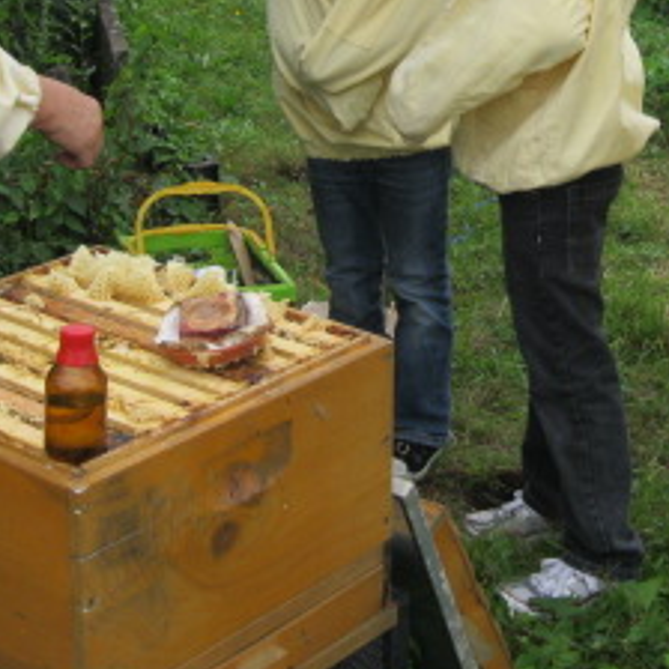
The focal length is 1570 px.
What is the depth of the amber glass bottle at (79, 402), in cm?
194.5
